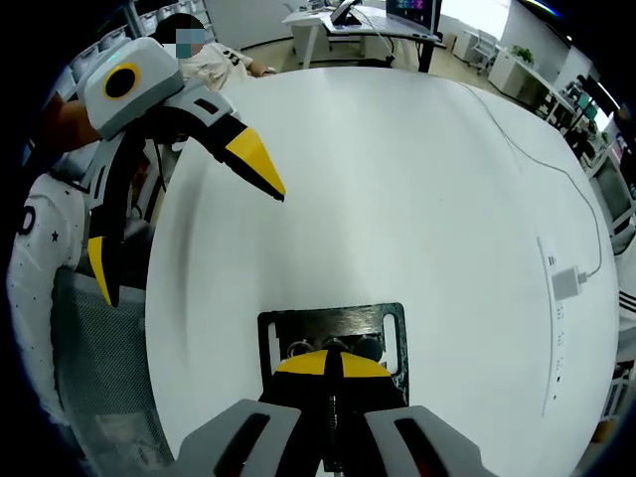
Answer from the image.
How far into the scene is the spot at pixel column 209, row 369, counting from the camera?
Approx. 17.4 centimeters

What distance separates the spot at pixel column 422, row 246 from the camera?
Approx. 20.4 centimeters

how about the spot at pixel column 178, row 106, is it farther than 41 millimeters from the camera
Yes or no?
Yes

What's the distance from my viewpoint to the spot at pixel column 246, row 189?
Approx. 23.8 centimeters

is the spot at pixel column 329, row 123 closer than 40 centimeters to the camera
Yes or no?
Yes

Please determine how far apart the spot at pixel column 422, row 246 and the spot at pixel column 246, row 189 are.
Approx. 21.4 centimeters

